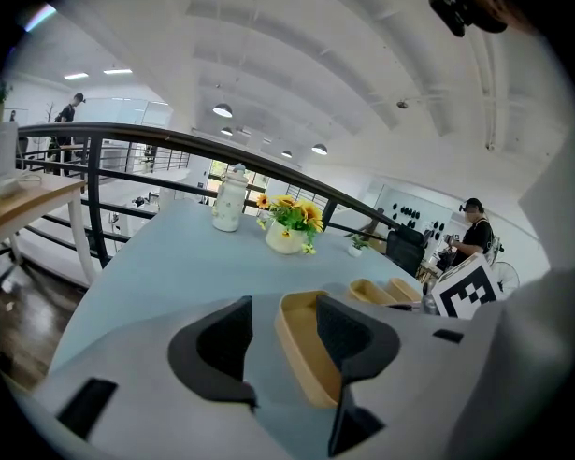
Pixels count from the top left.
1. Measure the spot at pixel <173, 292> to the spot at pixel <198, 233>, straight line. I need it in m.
Approximately 0.201 m.
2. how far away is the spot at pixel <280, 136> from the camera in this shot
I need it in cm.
Approximately 512.3 cm.
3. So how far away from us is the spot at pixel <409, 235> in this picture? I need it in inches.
Approximately 52.1 in.
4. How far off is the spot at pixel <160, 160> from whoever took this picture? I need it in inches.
Approximately 129.7 in.
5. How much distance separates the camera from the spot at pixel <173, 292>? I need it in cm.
Approximately 16.8 cm.
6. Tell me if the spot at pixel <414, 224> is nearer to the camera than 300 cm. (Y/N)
N.
